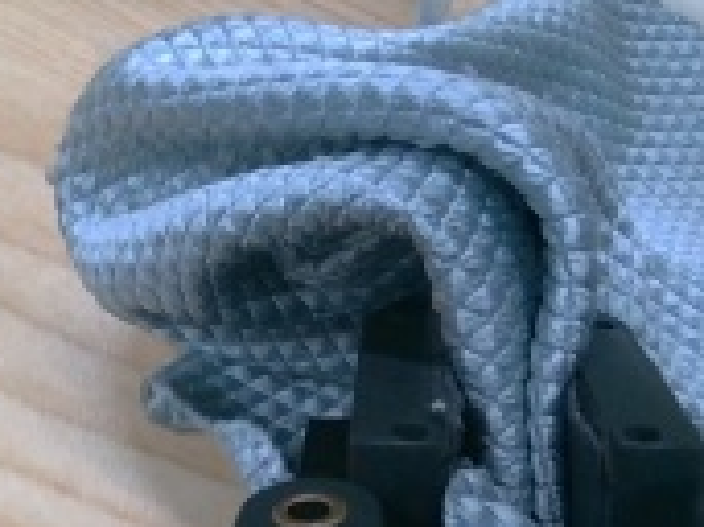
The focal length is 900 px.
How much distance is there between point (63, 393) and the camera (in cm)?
12.2

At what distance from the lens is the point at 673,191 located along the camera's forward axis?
0.12 metres

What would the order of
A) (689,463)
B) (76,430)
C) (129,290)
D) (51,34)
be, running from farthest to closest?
(51,34)
(76,430)
(129,290)
(689,463)

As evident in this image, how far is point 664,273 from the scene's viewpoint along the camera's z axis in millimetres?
110

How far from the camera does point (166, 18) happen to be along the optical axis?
0.537 feet

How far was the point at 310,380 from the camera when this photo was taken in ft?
0.31

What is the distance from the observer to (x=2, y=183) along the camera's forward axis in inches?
5.61

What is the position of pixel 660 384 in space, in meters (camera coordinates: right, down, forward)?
(0.031, 0.012, 0.086)

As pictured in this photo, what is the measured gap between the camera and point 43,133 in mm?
148

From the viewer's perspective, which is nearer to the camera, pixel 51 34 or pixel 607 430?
pixel 607 430

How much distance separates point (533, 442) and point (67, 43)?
111mm

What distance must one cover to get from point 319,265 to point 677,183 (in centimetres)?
5.9

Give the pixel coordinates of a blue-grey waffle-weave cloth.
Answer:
(471, 179)

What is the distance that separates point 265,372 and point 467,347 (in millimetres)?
22

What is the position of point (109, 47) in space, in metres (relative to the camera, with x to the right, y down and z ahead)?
(-0.041, -0.036, 0.160)

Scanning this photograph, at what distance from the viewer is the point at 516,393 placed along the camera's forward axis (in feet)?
0.30

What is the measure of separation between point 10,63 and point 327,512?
0.374 ft

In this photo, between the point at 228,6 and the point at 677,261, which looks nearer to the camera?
the point at 677,261
